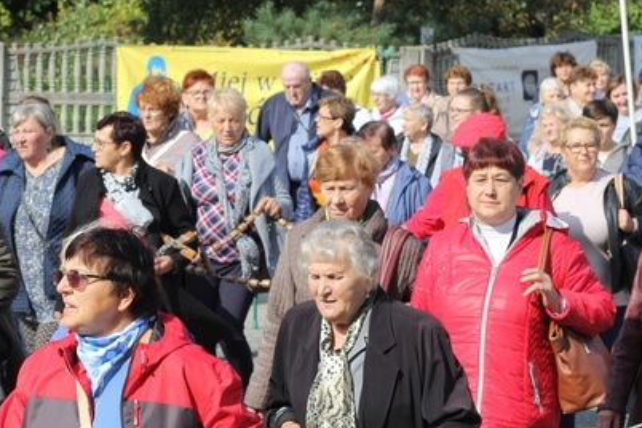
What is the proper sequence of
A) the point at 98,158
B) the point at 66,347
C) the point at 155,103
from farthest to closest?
the point at 155,103 → the point at 98,158 → the point at 66,347

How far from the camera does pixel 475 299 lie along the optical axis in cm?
588

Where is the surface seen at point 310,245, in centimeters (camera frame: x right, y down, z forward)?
(-3, 9, 500)

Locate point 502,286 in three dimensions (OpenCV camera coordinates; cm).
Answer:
(59, 24, 586)

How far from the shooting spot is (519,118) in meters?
21.0

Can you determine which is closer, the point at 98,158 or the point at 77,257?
the point at 77,257

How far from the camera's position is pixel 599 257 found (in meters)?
8.55

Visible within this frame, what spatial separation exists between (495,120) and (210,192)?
1569 mm

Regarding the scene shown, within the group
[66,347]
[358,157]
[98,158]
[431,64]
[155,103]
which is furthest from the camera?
[431,64]

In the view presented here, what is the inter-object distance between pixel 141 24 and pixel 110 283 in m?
21.7

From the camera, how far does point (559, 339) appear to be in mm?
5948

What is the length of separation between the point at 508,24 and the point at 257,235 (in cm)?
1788

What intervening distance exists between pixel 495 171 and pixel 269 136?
636cm

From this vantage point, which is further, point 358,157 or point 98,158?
point 98,158

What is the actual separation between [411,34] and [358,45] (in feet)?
5.06

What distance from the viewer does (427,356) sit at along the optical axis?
4.98m

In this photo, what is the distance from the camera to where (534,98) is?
69.3ft

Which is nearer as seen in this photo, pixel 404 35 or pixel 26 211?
pixel 26 211

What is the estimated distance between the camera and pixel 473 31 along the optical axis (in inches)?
999

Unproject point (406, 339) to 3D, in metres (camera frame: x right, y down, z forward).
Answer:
(0.24, 0.35, 4.98)

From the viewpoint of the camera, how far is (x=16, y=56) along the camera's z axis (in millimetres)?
18429

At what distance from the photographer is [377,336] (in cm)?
499

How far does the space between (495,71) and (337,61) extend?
2.98 metres
